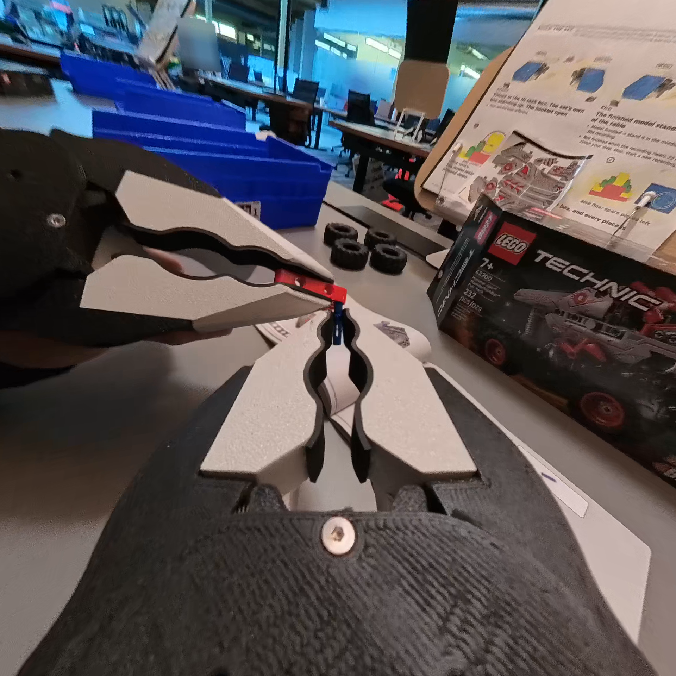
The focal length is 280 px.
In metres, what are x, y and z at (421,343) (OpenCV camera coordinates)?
(0.080, 0.005, 0.271)

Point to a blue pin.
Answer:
(337, 324)

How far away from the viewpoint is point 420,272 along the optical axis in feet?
1.52

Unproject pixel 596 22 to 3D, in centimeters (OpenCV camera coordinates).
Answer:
(31.0, -37.7, 33.9)

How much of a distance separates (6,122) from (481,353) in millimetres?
1032

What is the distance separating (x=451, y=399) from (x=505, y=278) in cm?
24.4

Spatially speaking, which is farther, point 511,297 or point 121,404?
point 511,297

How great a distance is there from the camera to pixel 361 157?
2311 millimetres

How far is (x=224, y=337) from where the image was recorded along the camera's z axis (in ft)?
0.85

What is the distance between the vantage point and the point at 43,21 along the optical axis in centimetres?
352.7

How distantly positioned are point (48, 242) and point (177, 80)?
188.02 inches

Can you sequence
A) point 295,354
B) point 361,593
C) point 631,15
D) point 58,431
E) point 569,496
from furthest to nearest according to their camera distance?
point 631,15 → point 569,496 → point 58,431 → point 295,354 → point 361,593

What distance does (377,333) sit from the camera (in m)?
0.11

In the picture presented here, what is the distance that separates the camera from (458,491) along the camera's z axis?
2.36 inches

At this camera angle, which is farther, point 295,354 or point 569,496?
point 569,496

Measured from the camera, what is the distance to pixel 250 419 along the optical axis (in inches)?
2.98

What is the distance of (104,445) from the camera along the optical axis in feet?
0.56

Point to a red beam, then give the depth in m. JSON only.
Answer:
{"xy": [311, 284], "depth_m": 0.143}

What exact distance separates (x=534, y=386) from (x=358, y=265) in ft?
0.86
